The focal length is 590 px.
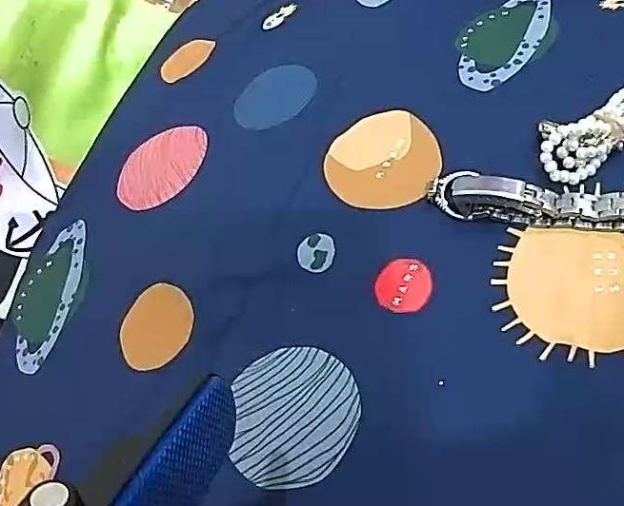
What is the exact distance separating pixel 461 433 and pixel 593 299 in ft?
0.195

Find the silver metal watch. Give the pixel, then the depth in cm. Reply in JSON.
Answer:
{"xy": [569, 207], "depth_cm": 18.4}

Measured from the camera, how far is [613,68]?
21.3cm

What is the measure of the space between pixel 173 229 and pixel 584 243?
0.161 meters

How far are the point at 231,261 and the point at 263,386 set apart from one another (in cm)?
5.3

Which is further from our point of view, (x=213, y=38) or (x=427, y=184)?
(x=213, y=38)

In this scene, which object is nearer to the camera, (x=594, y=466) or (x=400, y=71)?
(x=594, y=466)

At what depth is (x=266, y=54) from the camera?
288 millimetres

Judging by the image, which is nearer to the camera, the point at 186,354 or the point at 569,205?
the point at 569,205

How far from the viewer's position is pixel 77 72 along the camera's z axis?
1.168 ft

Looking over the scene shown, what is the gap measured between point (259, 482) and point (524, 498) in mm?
80

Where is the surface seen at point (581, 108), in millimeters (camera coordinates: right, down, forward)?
(104, -57, 207)

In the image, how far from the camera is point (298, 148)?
0.795 ft

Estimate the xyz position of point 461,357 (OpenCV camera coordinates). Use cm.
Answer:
(4.5, 3.2, 17.4)

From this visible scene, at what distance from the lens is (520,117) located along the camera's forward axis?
0.706 feet

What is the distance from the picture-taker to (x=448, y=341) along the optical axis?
7.00 inches

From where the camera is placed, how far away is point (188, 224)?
0.241 meters

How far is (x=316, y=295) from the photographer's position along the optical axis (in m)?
0.203
